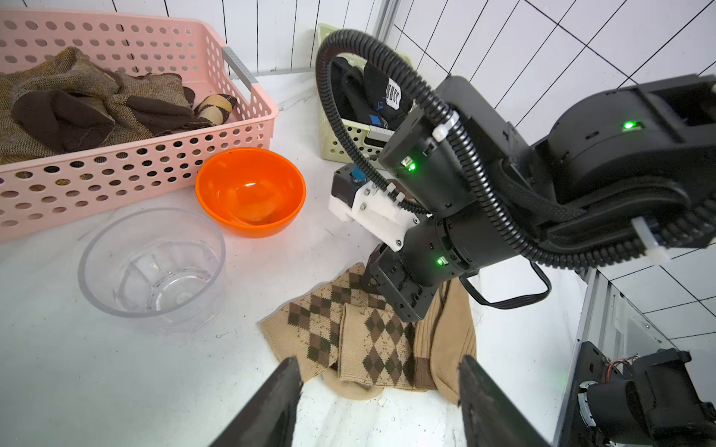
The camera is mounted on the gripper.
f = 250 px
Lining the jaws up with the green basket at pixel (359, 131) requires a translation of 16 mm to the left and 34 mm up.
